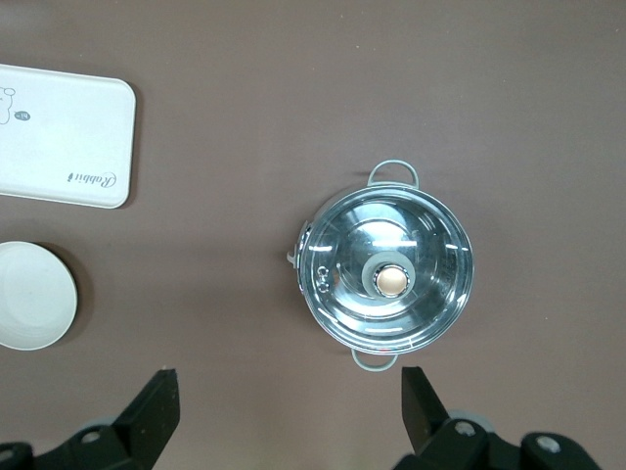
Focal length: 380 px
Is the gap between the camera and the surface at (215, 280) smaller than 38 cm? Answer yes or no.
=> No.
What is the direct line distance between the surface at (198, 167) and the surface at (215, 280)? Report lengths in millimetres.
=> 201 mm.
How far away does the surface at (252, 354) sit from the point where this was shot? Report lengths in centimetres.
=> 69.3 cm.
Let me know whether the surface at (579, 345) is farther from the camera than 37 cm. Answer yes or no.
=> Yes.
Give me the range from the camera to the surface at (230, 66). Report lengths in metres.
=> 0.636 m.
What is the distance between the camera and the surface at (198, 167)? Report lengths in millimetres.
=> 658 mm.
